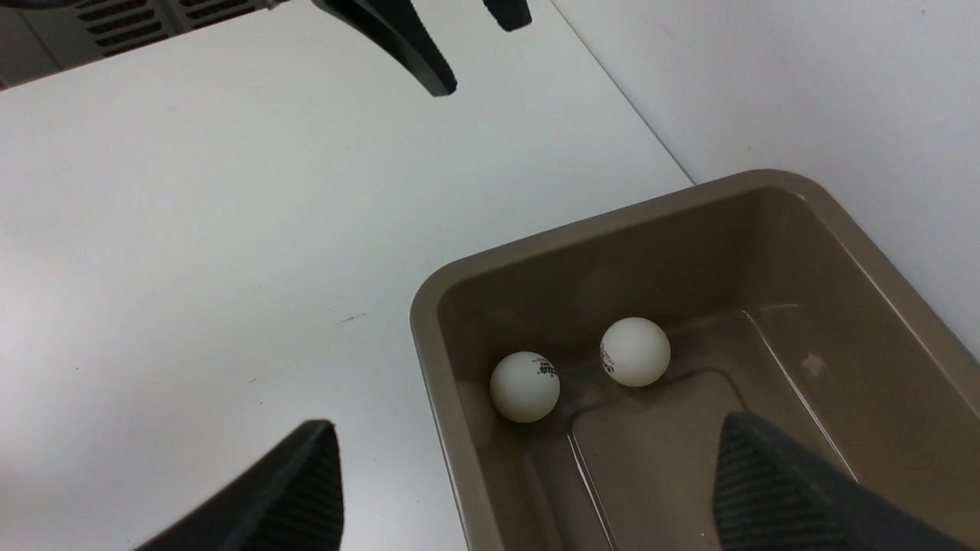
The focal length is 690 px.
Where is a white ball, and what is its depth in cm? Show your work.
Pixel: (525, 385)
Endpoints: (524, 351), (524, 422)
Size in the image = 422 - 351 = 71 px
Physical size ≈ 3.8 cm
Distance = focal length * physical size / size in the image = 690 * 3.8 / 71 = 36.9 cm
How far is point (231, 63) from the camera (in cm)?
65.1
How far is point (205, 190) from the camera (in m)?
0.551
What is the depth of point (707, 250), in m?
0.387
